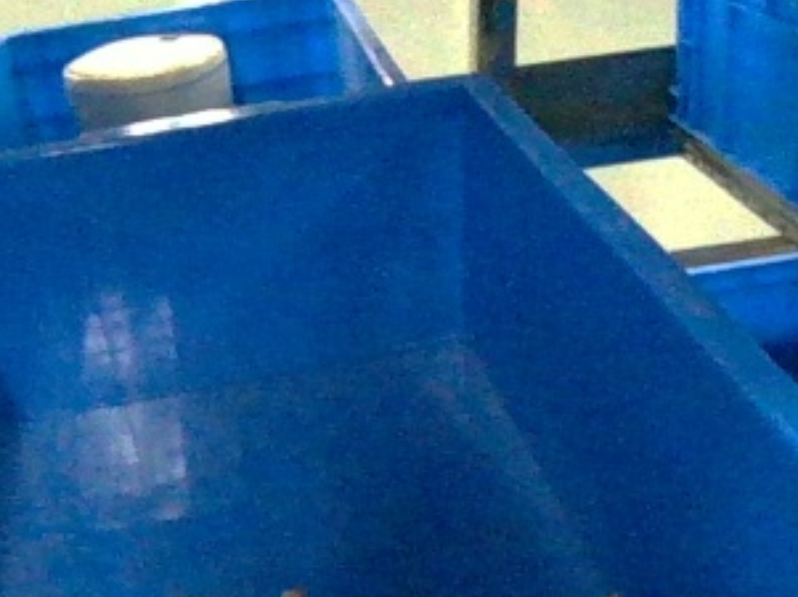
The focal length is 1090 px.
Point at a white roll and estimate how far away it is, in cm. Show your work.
Pixel: (147, 70)
Opposite edges: (71, 95), (229, 62)
Apparent size = sqrt((229 - 71)**2 + (95 - 62)**2) = 161 px
Real size ~ 13.5 cm
Depth = focal length * real size / apparent size = 1090 * 13.5 / 161 = 91.4 cm
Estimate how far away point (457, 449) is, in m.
0.610
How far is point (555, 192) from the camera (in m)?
0.480
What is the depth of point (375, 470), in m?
0.603
